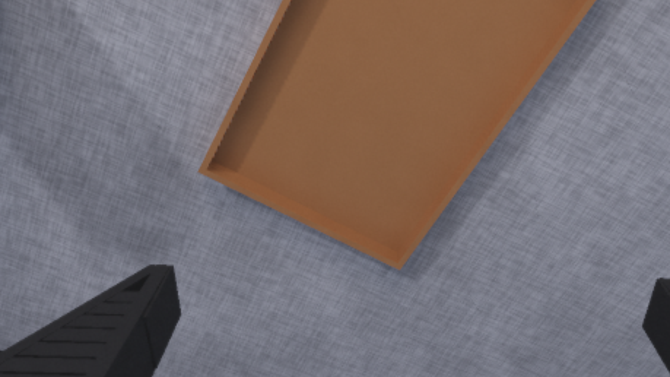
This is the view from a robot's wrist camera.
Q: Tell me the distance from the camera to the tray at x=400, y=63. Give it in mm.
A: 282 millimeters
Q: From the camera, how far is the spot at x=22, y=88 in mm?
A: 307 millimeters
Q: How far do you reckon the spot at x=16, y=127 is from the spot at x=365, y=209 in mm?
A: 196 millimeters
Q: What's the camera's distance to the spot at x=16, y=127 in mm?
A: 318 millimeters
